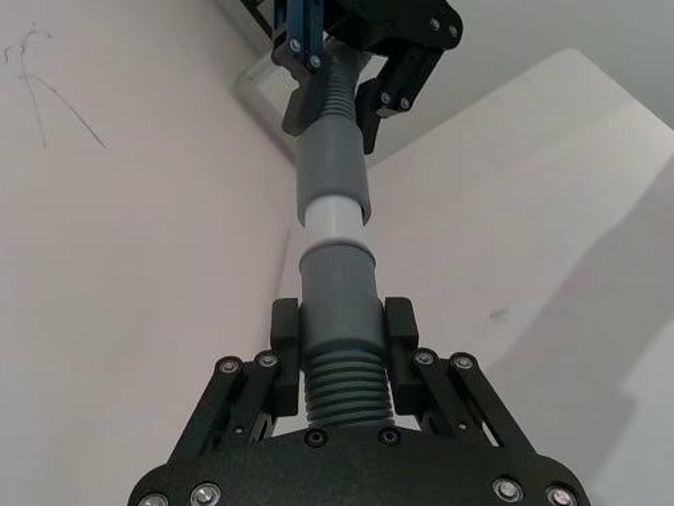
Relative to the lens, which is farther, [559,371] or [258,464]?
[559,371]

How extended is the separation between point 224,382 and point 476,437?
0.238 ft

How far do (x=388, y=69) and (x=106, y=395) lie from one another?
0.34m

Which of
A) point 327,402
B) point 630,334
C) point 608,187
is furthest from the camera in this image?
point 608,187

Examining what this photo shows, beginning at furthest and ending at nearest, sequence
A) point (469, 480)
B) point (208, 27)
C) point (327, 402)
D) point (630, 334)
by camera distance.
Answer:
point (208, 27)
point (630, 334)
point (327, 402)
point (469, 480)

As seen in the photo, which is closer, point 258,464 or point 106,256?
point 258,464

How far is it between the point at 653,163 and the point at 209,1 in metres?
0.73

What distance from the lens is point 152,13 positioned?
2.300 ft

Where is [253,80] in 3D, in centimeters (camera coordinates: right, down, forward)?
(-13.3, -27.5, 82.8)

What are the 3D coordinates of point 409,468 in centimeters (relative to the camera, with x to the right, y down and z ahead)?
(1.7, 5.0, 12.0)

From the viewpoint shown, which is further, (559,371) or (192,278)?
(192,278)

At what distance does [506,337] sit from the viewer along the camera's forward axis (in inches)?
18.75

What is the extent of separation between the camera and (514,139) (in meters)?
0.71

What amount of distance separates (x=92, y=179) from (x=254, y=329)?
0.815 ft

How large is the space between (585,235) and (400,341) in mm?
422

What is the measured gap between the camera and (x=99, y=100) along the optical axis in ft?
1.76

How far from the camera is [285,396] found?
15.7 centimetres

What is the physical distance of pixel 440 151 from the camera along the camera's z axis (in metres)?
0.81

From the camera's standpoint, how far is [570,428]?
14.57 inches

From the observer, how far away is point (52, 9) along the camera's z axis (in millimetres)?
528

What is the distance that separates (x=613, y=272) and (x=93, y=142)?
504mm

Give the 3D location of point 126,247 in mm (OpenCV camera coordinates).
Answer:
(-201, -6, 491)

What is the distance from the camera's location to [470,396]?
15.0cm
